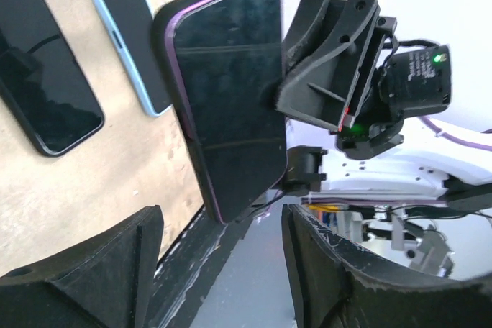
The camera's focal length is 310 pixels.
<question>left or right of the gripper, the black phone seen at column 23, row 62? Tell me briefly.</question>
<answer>Left, judging by the image.</answer>
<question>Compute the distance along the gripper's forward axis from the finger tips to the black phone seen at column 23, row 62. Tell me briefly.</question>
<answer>Close to 14.1 centimetres.</answer>
